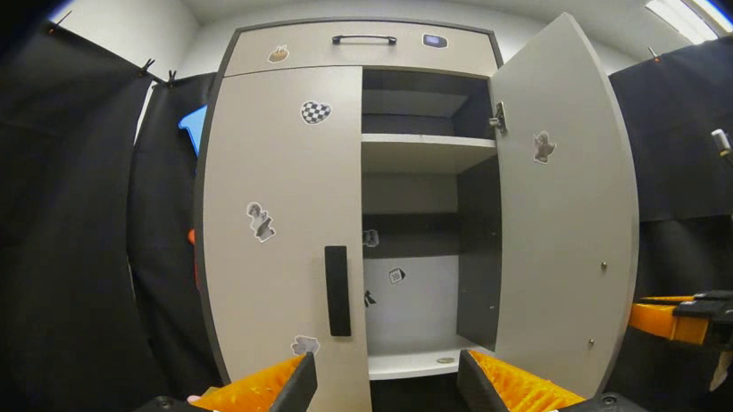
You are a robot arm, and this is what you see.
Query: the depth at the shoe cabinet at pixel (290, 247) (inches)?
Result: Close to 15.8in.
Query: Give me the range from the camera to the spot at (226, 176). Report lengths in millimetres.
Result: Roughly 404mm.
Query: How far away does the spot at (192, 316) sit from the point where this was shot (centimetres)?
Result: Approximately 74.5cm.
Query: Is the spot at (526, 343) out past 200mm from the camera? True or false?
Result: true
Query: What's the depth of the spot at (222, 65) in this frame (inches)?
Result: The spot at (222, 65) sits about 17.0in away.
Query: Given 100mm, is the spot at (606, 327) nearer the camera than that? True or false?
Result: false
